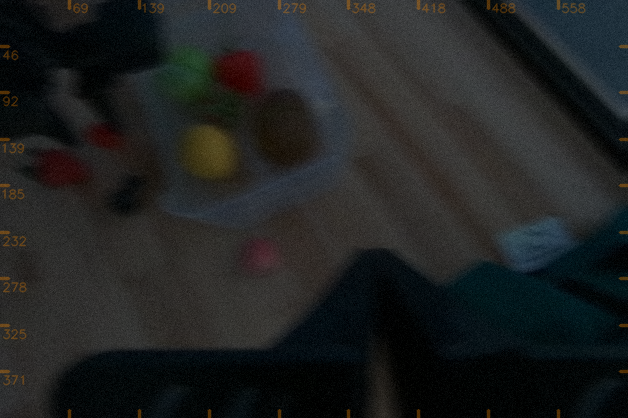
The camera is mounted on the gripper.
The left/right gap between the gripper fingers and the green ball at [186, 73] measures fifteen centimetres left.
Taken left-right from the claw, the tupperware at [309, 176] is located three centimetres left.
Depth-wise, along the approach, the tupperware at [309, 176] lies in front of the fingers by twenty-one centimetres.
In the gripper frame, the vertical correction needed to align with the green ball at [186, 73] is three centimetres up.
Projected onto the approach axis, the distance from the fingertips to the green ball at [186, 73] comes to twenty-eight centimetres.
